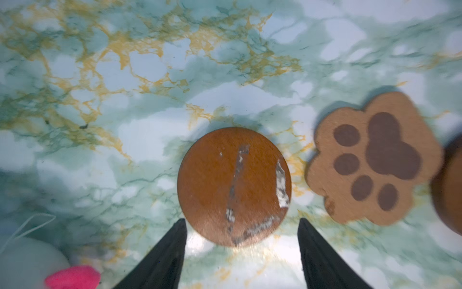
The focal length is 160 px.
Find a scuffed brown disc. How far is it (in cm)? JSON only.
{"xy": [233, 163], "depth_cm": 14.4}
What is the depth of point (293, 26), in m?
0.155
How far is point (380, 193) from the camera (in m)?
0.157
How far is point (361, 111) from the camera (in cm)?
15.4
